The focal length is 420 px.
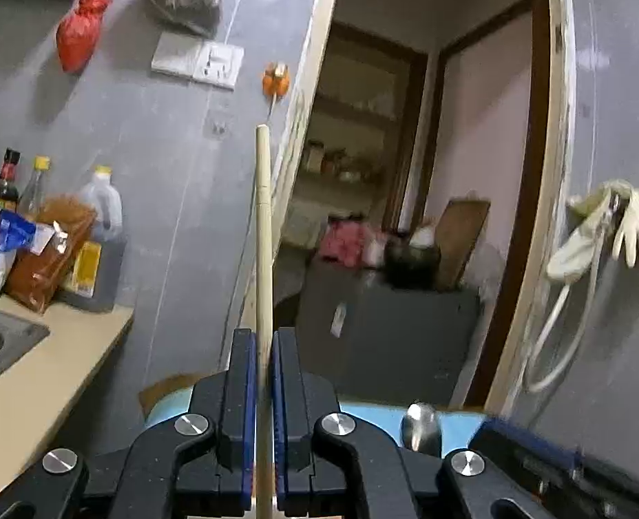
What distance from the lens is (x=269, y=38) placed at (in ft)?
2.53

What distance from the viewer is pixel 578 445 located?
0.85 meters

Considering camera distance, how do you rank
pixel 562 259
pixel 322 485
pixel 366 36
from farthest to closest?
pixel 366 36 > pixel 562 259 > pixel 322 485

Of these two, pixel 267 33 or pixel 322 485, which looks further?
pixel 267 33

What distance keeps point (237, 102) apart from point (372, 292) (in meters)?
0.73

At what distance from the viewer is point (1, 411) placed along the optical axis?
0.29m

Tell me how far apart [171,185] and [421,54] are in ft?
6.30

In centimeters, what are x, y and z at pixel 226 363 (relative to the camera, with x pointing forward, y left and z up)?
(82.8, 18.4, -21.2)

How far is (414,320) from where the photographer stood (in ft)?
4.41

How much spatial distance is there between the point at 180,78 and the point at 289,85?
21.8 cm

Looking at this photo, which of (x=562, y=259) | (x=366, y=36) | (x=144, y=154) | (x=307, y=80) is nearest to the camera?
(x=144, y=154)

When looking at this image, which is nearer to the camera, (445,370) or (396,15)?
(445,370)

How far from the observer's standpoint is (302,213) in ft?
7.21

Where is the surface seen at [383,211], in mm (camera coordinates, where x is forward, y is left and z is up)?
(2246, -348, 252)

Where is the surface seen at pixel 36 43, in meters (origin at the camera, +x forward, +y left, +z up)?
(0.638, 0.569, 0.445)

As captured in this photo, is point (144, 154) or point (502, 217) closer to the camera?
point (144, 154)

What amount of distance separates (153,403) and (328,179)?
6.090ft

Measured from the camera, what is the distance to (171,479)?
0.206ft

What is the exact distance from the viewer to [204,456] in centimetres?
7.4

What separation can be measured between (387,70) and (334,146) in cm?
56.4

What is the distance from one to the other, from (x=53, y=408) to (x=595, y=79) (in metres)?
1.45

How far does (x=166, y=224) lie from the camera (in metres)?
0.76

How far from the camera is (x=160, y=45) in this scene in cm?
70.6
